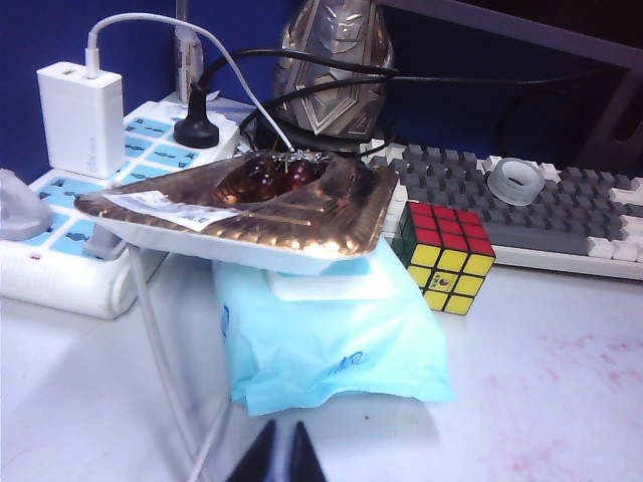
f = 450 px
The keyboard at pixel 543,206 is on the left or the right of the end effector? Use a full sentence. Aligning the TCP with the keyboard at pixel 543,206 requires a shift to the right.
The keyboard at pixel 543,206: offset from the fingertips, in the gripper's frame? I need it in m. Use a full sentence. Using the gripper's own axes, the move from the fingertips to the keyboard at pixel 543,206 is 0.204 m right, 0.098 m down and 0.326 m forward.
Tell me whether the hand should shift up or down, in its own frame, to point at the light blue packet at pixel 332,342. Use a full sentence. In the gripper's frame, the vertical direction toward the light blue packet at pixel 332,342 is down.
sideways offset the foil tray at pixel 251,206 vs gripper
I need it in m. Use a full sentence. I need to move sideways to line up with the foil tray at pixel 251,206, and the move is 0.033 m left.
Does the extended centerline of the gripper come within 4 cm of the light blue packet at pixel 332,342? no
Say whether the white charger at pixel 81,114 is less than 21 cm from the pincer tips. no
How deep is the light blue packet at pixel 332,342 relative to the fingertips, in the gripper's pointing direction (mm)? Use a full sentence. Depth-wise, along the approach, the light blue packet at pixel 332,342 lies in front of the fingers by 111 mm.
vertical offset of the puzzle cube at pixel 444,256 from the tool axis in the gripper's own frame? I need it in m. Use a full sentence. The up/down move of the end effector in its own frame that lines it up with the puzzle cube at pixel 444,256 is 0.080 m down.
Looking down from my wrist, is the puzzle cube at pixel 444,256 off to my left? no
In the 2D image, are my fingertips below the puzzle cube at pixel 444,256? Yes.
